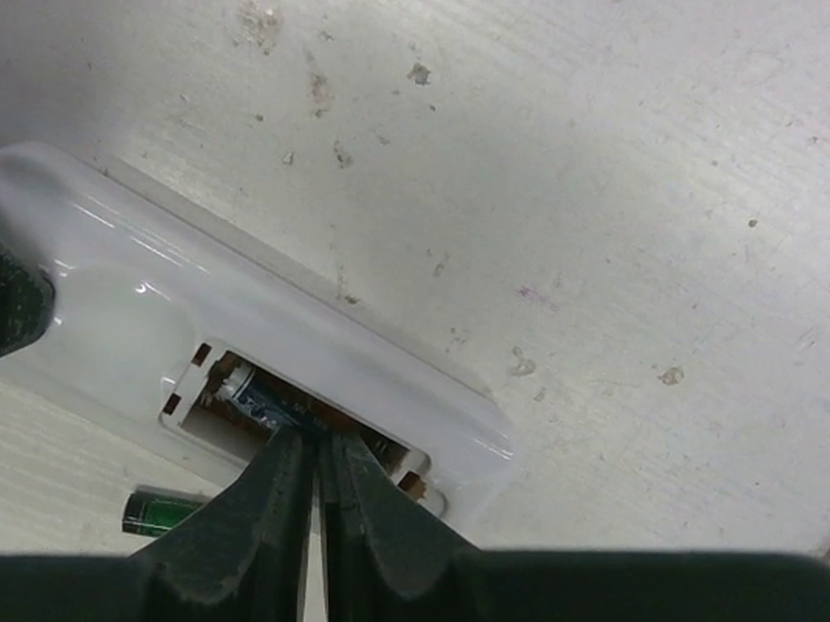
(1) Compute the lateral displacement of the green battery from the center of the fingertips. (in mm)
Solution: Left: 43 millimeters
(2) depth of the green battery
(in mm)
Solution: 170 millimeters
